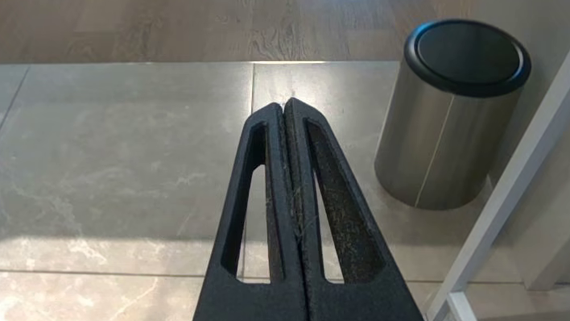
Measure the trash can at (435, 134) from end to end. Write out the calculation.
True span ≈ 35.8 cm
Edges: (407, 203), (482, 23)
Span in the image = √((482 - 407)² + (203 - 23)²) = 195 px
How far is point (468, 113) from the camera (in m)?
0.83
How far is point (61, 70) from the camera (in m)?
1.33
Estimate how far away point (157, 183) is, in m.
1.08
